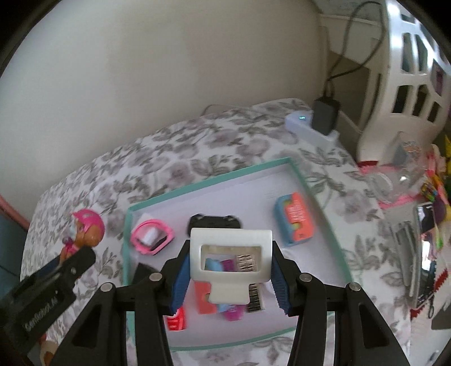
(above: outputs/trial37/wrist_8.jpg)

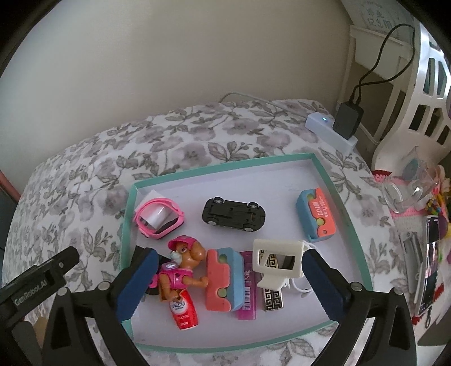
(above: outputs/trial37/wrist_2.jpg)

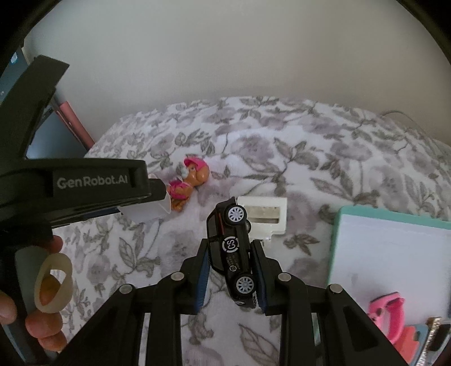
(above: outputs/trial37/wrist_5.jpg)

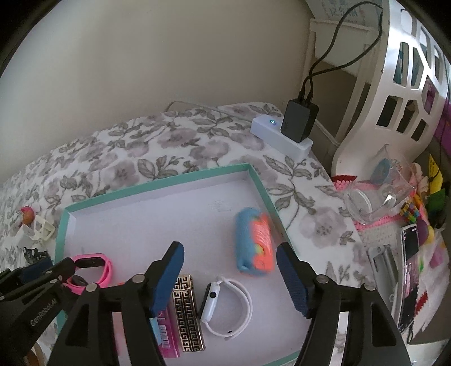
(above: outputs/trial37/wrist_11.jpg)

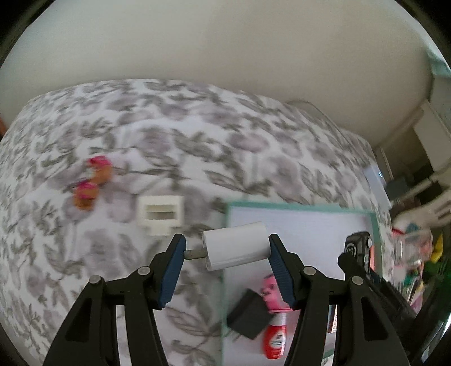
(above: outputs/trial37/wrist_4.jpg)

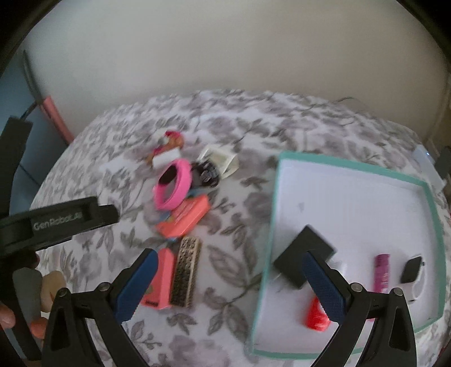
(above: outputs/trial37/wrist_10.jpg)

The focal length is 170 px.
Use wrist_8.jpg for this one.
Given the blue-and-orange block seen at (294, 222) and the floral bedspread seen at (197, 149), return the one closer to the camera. the blue-and-orange block
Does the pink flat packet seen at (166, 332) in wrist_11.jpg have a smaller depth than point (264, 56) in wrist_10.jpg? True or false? true
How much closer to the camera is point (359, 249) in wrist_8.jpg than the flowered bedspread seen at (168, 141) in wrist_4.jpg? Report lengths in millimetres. 62mm
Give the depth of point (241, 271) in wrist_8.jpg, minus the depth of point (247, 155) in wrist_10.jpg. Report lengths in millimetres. -58mm
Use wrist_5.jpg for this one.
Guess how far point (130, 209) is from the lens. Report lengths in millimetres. 147mm
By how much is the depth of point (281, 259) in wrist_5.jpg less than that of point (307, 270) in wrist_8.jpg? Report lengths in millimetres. 32mm
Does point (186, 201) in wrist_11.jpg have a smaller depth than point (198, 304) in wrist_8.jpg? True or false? false
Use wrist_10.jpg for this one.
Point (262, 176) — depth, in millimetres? 238mm
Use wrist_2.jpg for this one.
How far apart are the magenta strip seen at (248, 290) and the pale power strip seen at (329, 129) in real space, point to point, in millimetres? 318mm
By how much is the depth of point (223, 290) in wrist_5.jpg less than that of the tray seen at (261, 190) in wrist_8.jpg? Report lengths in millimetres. 112mm
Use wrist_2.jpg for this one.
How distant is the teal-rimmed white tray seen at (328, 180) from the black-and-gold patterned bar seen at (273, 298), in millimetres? 175mm
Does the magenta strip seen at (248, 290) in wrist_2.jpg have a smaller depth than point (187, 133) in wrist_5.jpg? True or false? true
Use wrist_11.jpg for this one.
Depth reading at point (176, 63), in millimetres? 304mm
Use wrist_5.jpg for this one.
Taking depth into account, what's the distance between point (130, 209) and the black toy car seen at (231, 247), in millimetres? 107mm
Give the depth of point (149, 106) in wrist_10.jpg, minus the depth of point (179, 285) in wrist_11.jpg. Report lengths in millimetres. 319mm
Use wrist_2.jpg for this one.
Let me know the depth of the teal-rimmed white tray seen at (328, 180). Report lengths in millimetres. 220mm
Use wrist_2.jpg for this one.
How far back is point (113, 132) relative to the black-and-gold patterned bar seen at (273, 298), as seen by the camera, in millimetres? 252mm
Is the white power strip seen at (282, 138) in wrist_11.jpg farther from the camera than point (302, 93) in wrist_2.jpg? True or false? false
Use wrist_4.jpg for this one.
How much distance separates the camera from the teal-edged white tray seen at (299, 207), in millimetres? 216mm
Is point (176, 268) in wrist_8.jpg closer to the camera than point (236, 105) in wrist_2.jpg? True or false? true
